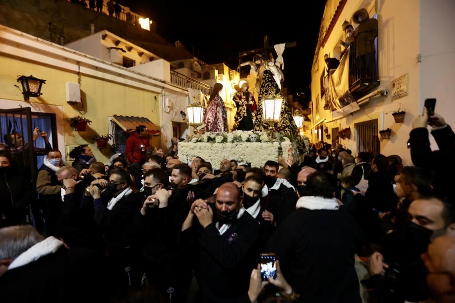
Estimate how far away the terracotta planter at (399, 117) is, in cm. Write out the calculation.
Edge pixels: (391, 114), (405, 114)
True size: about 34.1 cm
Size in the image = 405 - 391 = 14 px
Focal length: about 240 px
Depth = focal length * true size / size in the image = 240 * 34.1 / 14 = 584.6 cm
